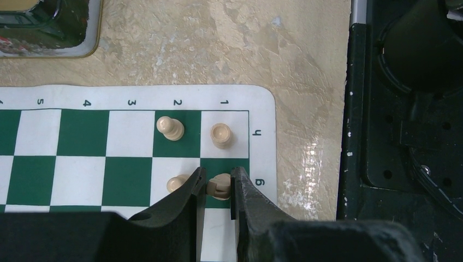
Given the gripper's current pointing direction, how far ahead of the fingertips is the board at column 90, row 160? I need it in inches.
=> 1.0 in or so.
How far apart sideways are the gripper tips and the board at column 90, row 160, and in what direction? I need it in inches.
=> It comes to 4.1 in left.
